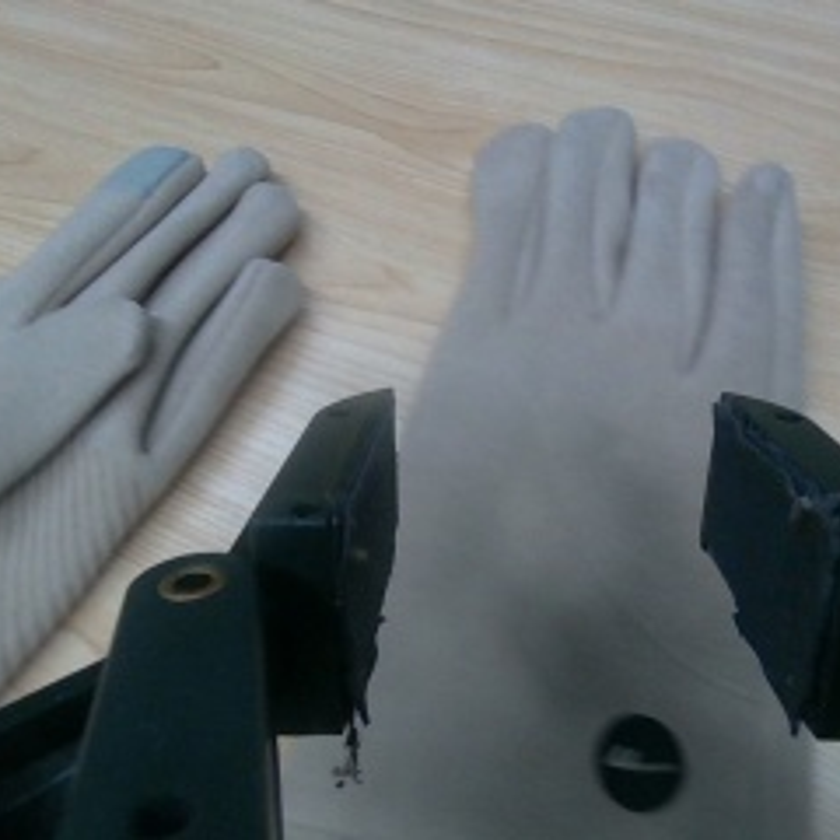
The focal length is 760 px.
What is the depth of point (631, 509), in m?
0.146
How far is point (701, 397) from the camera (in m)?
0.159
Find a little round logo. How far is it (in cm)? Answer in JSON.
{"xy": [642, 761], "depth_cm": 12.5}
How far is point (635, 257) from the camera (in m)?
0.181
